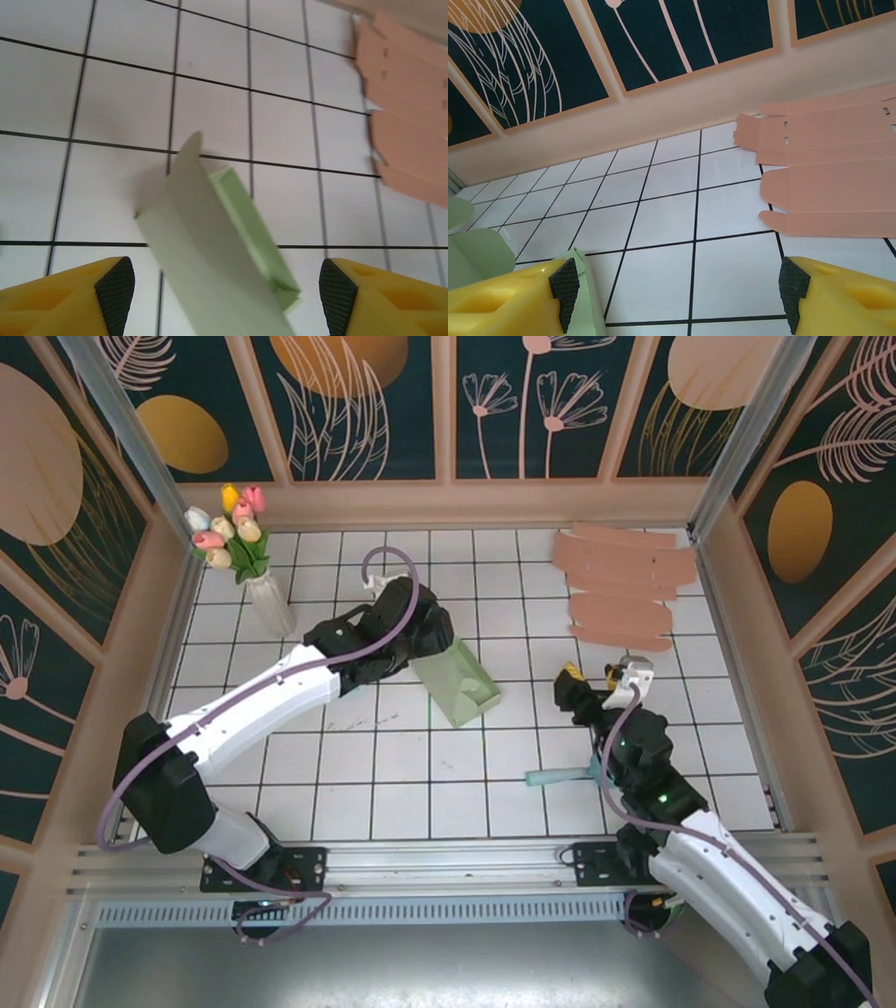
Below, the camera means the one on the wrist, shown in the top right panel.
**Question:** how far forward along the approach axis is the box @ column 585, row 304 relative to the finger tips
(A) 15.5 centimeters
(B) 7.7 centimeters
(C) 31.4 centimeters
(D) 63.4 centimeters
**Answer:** A

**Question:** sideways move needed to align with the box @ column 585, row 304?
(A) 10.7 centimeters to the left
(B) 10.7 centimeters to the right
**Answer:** A

